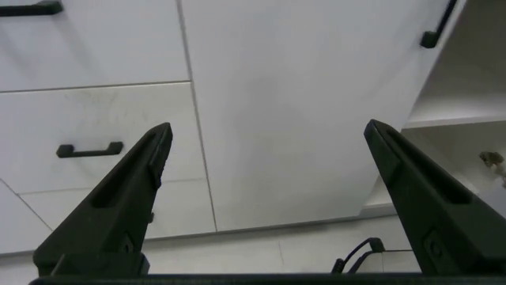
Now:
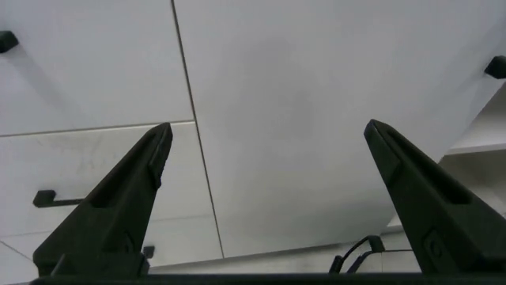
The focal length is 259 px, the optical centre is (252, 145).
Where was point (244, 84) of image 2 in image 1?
[229, 49]
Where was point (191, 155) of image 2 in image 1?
[187, 114]
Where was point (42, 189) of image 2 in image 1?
[63, 143]
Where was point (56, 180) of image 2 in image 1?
[75, 134]
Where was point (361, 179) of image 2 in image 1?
[334, 146]
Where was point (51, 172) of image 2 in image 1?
[73, 126]
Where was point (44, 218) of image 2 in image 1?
[64, 173]
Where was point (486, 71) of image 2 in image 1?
[421, 44]
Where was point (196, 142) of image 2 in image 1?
[191, 101]
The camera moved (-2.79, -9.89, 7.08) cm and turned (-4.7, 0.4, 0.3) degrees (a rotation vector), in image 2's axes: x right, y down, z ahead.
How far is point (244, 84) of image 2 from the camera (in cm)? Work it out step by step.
Same point in image 1: (229, 49)
Lens distortion: small
Corrected for the turn = (229, 49) rotated by (4.7, -0.4, -0.3) degrees = (226, 24)
Parallax in y = 24 - 84 = -60 px
Pixels from centre = 24 - 145 = -121 px
Depth = (focal length · move down - pixels from centre · move ahead) / parallax = (259 · (-9.89) - (-121) · 7.08) / (-60) = (-2561.51 - (-856.68)) / (-60) = -1704.83 / (-60) = 28.4 cm
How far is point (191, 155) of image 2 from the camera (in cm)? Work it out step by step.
Same point in image 1: (187, 114)
Lens distortion: small
Corrected for the turn = (187, 114) rotated by (4.7, -0.4, -0.3) degrees = (184, 92)
Parallax in y = 92 - 155 = -63 px
Pixels from centre = 92 - 145 = -53 px
Depth = (focal length · move down - pixels from centre · move ahead) / parallax = (259 · (-9.89) - (-53) · 7.08) / (-63) = (-2561.51 - (-375.24)) / (-63) = -2186.27 / (-63) = 34.7 cm
